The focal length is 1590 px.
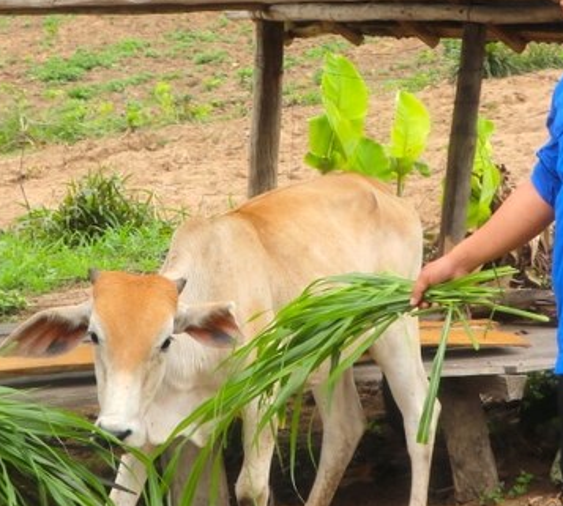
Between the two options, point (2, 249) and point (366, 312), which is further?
point (2, 249)

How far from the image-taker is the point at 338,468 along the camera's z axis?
6.89 m

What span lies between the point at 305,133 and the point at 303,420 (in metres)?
9.98

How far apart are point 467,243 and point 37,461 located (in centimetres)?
136

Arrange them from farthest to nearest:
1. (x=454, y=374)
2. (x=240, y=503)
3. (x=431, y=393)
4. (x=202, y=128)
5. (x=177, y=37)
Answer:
1. (x=177, y=37)
2. (x=202, y=128)
3. (x=454, y=374)
4. (x=240, y=503)
5. (x=431, y=393)

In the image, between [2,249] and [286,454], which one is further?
[2,249]

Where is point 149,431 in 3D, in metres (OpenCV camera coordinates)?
(-0.48, 0.65, 5.82)

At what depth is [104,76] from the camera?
73.7ft

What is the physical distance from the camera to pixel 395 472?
7.89 metres

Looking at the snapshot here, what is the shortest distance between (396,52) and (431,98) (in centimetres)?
397

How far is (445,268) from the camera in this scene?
14.2 feet

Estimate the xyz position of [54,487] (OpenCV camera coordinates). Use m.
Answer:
(-0.64, 0.66, 4.47)

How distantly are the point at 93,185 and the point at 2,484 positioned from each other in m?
8.95

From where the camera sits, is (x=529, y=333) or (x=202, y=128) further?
(x=202, y=128)

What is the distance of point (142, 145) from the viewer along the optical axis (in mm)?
17502

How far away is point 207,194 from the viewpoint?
48.5ft

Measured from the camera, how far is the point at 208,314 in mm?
5575

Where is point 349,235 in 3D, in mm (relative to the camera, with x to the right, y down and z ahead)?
(297, -76, 6974)

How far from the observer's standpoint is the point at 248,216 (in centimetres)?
658

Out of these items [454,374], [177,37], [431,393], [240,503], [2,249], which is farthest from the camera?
[177,37]

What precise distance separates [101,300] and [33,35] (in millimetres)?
20374

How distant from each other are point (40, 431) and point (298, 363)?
0.80 metres

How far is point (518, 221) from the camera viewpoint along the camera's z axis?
14.0 feet
